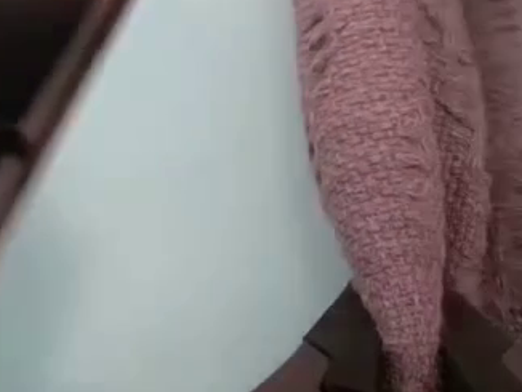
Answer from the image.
What's the distance from the claw tips to the towel at [412, 362]? Answer: 3.2 centimeters.
